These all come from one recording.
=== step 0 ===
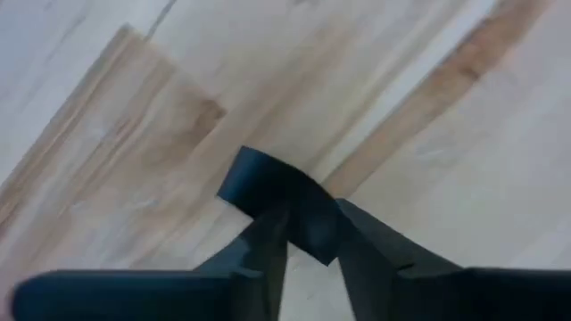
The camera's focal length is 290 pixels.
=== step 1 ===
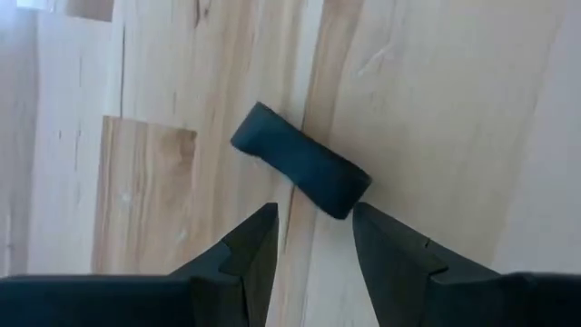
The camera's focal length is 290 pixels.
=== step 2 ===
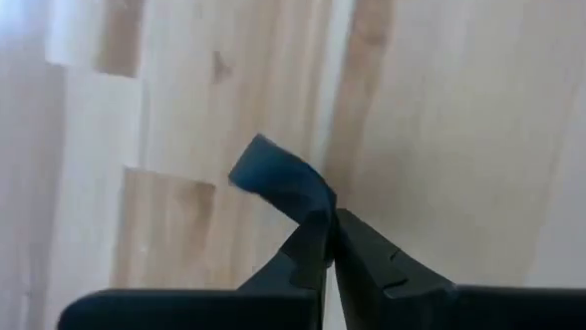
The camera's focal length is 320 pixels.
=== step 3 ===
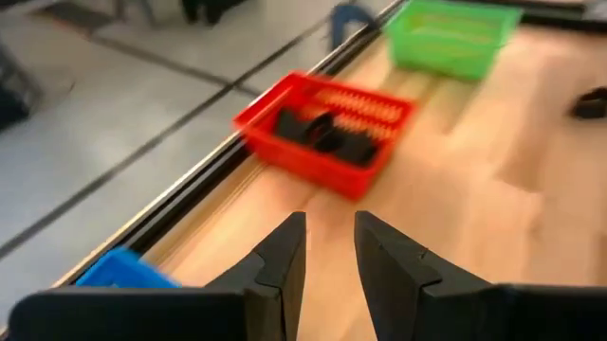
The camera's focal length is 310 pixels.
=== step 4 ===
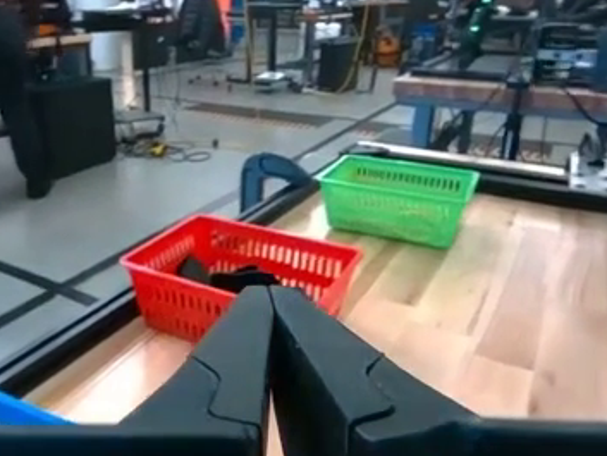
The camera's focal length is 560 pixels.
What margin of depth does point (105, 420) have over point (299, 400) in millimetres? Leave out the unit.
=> 240
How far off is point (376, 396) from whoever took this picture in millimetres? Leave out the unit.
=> 66
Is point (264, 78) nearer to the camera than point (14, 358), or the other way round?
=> point (14, 358)
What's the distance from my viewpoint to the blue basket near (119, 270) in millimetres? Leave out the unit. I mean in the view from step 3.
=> 215
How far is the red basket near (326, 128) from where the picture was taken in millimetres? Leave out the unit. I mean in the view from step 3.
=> 322
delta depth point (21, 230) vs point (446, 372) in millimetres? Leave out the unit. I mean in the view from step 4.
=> 2279
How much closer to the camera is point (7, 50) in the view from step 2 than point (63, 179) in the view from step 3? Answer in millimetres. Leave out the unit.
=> 1493
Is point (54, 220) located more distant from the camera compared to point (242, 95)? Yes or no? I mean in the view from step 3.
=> No.
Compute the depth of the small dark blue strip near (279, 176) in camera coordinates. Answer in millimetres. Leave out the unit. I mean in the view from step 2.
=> 131
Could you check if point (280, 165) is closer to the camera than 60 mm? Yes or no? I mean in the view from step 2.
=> No.
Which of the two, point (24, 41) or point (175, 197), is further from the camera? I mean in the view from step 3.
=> point (24, 41)
